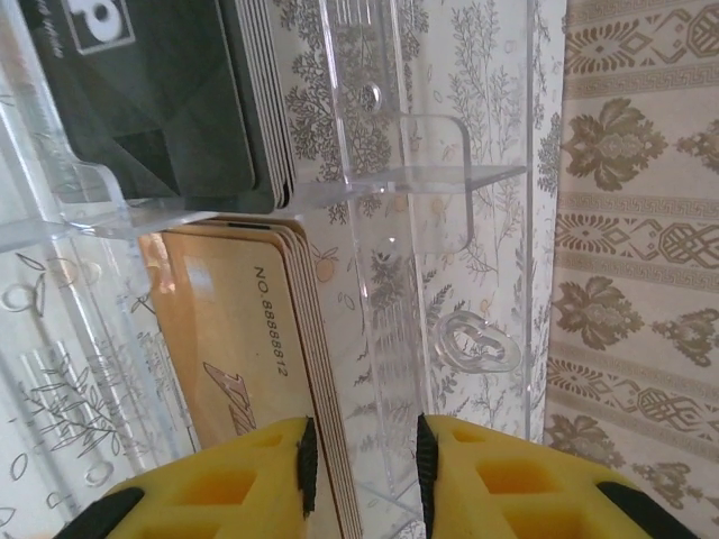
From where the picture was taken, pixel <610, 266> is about 360 millimetres away.
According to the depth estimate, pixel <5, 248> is 112 millimetres from the camera.
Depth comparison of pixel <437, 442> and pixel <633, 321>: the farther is pixel <633, 321>.
